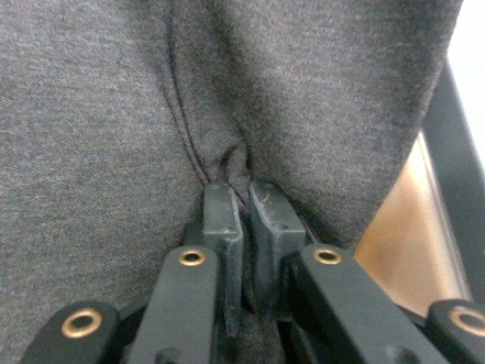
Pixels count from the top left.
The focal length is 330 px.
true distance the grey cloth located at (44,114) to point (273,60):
2.9 in
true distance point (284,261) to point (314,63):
2.1 in
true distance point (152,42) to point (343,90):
3.4 in
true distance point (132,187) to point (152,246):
0.9 in
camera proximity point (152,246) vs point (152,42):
Point (152,246)
